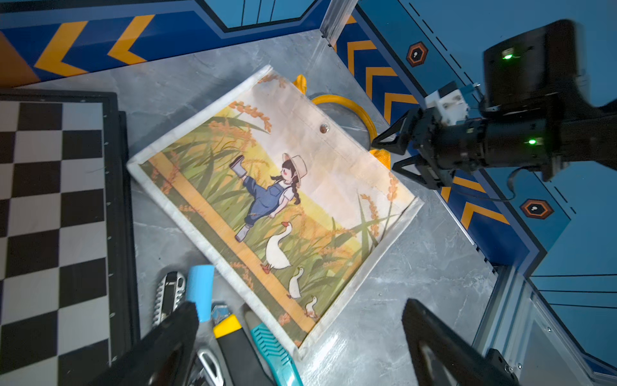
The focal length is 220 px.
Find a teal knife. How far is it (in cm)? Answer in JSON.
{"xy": [273, 350], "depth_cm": 27.1}
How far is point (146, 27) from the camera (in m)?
0.329
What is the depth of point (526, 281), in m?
0.516
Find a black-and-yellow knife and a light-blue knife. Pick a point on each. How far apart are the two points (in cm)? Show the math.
Black-and-yellow knife: at (233, 344), depth ≈ 25.6 cm
Light-blue knife: at (200, 287), depth ≈ 25.6 cm
Offset in the image plane ≈ 7.5 cm
Depth offset = 25.6 − 25.6 = 0.0 cm
Straight-line distance = √(offset in the image plane² + depth offset²) = √(7.5² + 0.0²) = 7.5 cm
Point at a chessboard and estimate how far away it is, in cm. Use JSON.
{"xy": [50, 216], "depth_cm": 21.5}
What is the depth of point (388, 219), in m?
0.293
